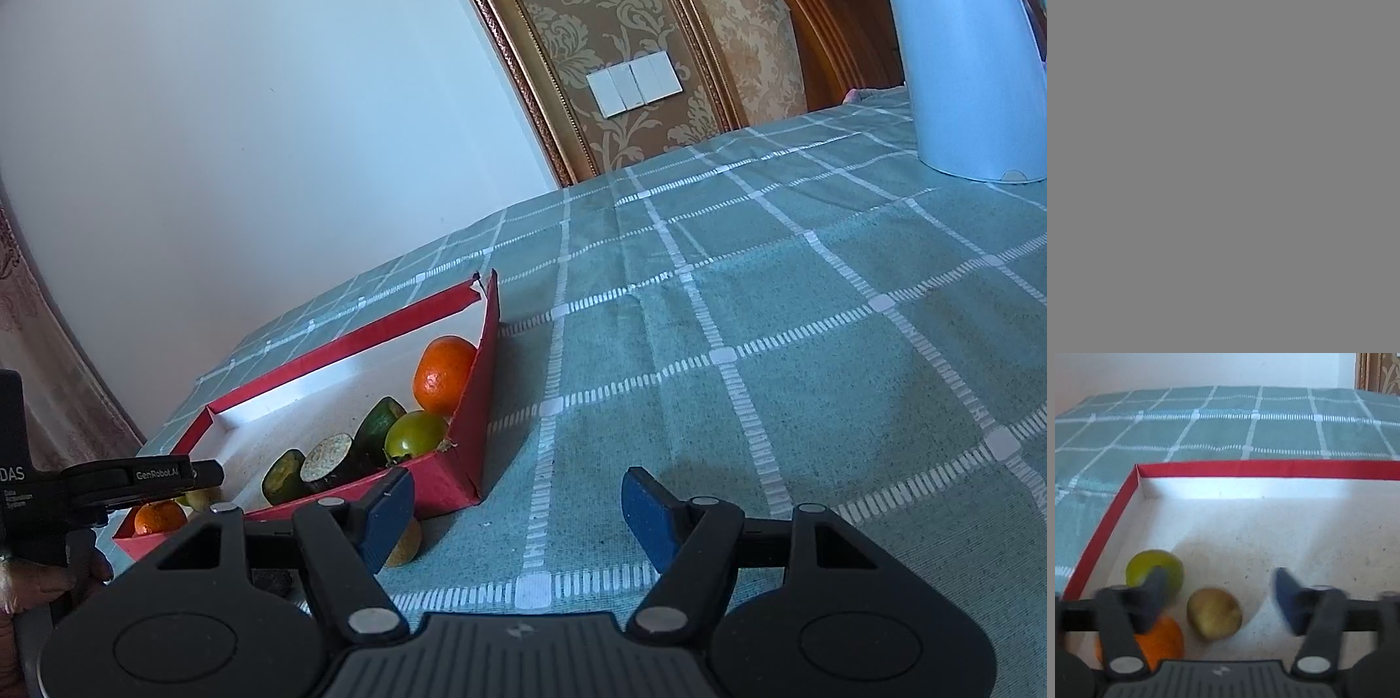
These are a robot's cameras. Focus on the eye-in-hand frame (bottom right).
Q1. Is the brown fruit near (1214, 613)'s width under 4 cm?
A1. Yes.

